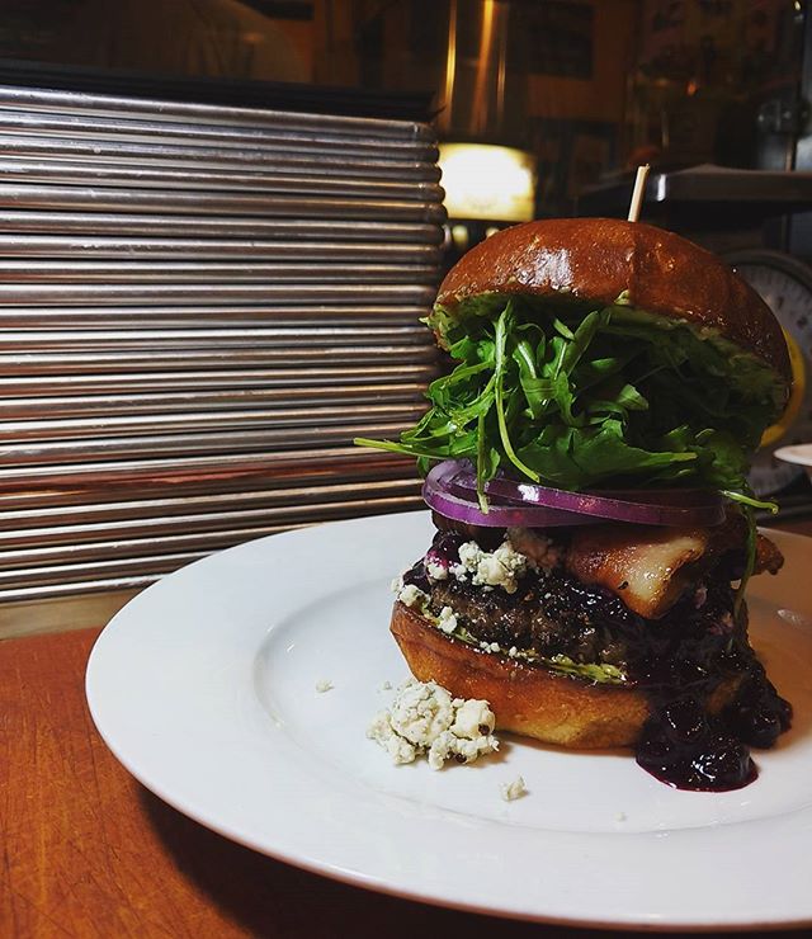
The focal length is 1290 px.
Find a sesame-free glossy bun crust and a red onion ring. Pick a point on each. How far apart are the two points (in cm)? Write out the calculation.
Sesame-free glossy bun crust: at (621, 272), depth ≈ 36.9 cm
Red onion ring: at (560, 503), depth ≈ 38.9 cm
Offset across the image ≈ 6.8 cm
Depth offset = 38.9 - 36.9 = 2.0 cm
Total distance = √(offset across the image² + depth offset²) = √(6.8² + 2.0²) = 7.1 cm
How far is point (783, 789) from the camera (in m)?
0.361
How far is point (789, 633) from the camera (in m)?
0.465
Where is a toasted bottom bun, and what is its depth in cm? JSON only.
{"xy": [530, 690], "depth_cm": 38.5}
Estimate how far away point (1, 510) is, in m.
0.510
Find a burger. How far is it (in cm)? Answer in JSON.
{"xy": [599, 498], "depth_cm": 38.6}
